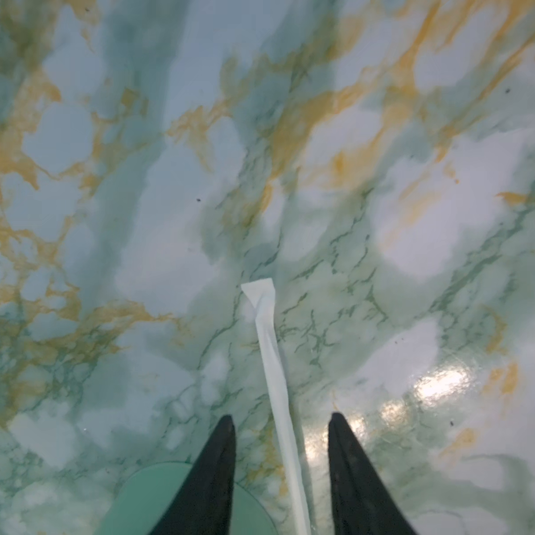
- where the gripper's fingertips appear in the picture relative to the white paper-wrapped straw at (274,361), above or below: below
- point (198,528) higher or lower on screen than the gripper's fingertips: lower
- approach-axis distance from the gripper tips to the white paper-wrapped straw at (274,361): 4 cm
